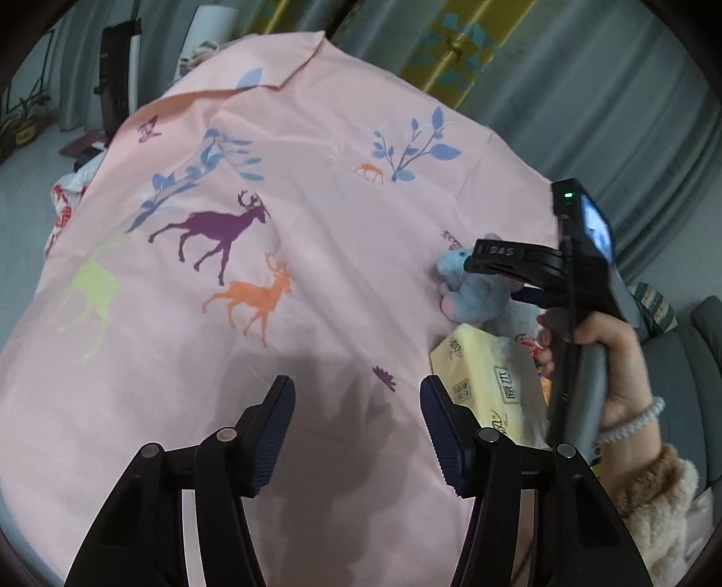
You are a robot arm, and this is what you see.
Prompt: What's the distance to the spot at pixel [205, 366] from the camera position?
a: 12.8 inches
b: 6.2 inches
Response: b

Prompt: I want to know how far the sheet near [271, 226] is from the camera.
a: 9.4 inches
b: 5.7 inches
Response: a

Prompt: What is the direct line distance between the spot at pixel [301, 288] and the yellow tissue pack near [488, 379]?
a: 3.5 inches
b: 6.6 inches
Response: b

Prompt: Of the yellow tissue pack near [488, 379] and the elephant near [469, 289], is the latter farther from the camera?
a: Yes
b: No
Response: a

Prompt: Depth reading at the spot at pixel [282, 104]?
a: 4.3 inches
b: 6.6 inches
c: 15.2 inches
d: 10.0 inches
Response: c

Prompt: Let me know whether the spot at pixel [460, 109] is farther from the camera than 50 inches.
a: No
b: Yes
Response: a

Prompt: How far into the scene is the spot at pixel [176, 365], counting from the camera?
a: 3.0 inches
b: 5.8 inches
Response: b

